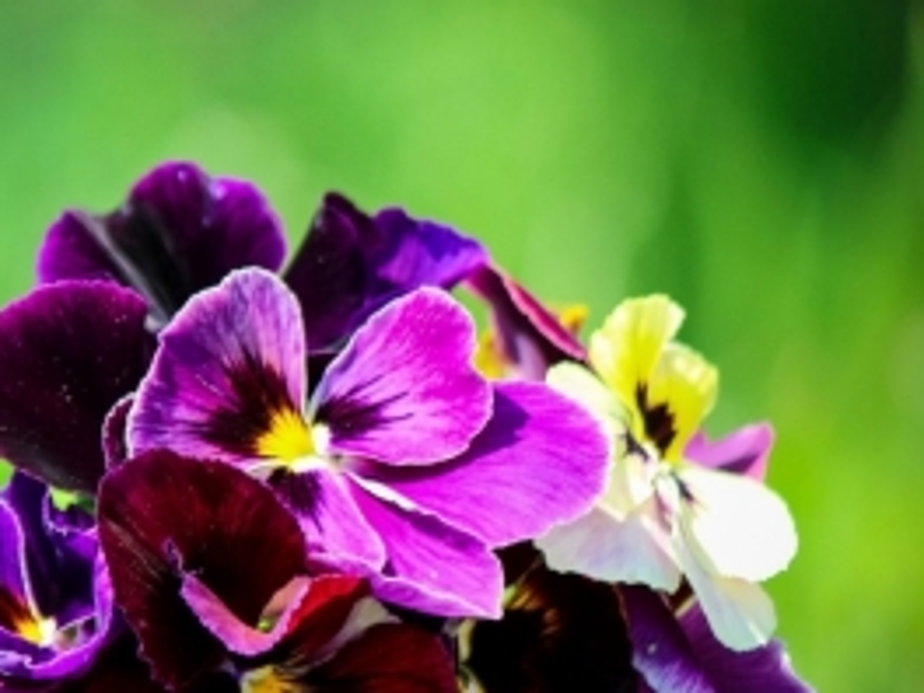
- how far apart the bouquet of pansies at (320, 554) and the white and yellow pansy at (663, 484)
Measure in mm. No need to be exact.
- approximately 53 millimetres
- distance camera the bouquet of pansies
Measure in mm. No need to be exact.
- approximately 337 millimetres
